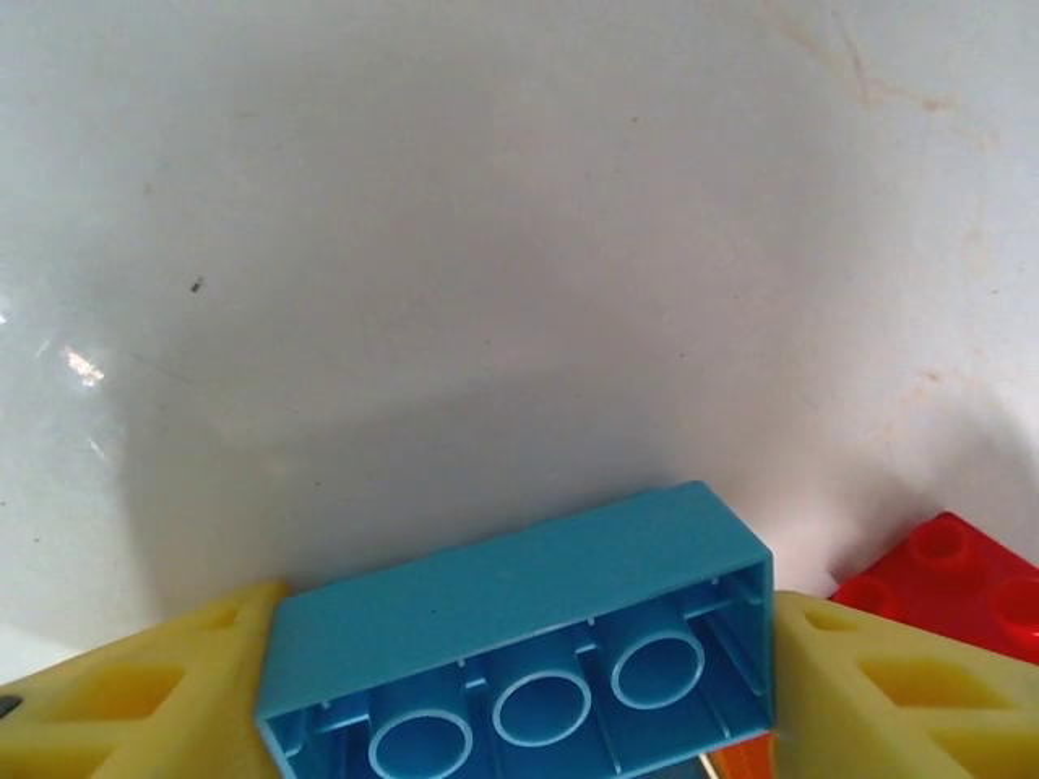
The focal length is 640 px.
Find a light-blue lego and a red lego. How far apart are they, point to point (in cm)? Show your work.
Light-blue lego: at (590, 645), depth ≈ 8.6 cm
Red lego: at (950, 583), depth ≈ 10.4 cm
Offset in the image plane ≈ 6.1 cm
Depth offset = 10.4 - 8.6 = 1.8 cm
Straight-line distance = √(offset in the image plane² + depth offset²) = √(6.1² + 1.8²) = 6.4 cm
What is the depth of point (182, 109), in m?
0.068
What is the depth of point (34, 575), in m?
0.084
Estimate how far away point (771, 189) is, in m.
0.086
